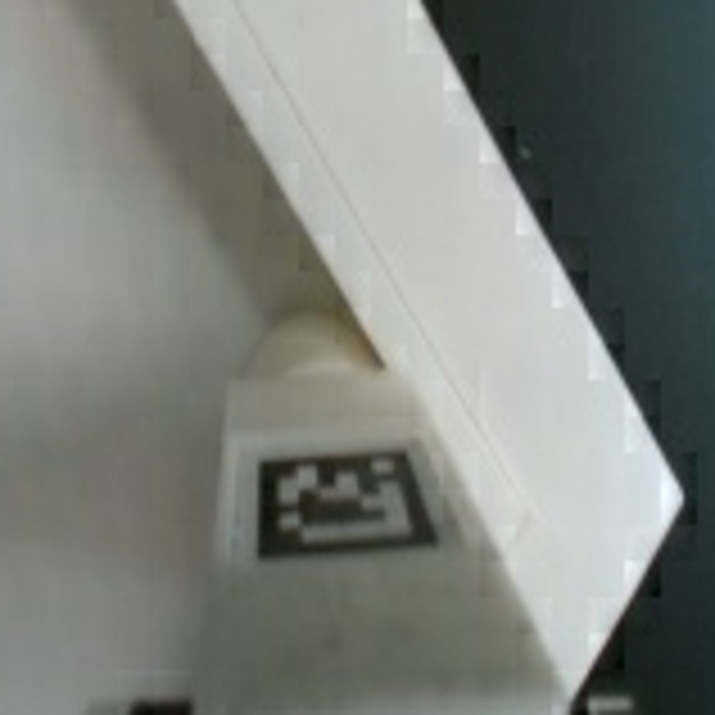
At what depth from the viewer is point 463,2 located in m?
0.14

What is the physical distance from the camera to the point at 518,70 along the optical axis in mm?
148

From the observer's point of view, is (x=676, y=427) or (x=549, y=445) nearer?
(x=549, y=445)

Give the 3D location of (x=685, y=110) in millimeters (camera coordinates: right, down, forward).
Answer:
(67, -28, 153)

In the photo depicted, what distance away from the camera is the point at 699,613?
168 mm

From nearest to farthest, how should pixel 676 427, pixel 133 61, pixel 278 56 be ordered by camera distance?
pixel 278 56, pixel 133 61, pixel 676 427

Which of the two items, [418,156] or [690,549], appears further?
[690,549]

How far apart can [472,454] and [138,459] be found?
2.71 inches

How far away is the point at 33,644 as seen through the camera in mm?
148

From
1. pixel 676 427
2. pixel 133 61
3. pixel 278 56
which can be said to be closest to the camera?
pixel 278 56

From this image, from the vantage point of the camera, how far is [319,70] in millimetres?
116

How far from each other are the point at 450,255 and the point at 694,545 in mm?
81

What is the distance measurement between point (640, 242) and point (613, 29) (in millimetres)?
26

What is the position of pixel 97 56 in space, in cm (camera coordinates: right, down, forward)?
(-5.0, -3.3, 13.6)

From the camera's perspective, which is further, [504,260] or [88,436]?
[88,436]

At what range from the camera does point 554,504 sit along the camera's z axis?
130 mm

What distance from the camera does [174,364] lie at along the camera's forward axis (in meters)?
0.14

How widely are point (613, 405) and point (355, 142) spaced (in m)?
0.05

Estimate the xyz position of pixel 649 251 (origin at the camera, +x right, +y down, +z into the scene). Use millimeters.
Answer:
(61, -13, 156)

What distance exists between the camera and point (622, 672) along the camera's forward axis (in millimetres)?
167

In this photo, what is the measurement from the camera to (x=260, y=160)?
142 millimetres

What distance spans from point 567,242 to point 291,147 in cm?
6.6

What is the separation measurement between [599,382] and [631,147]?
0.04 metres
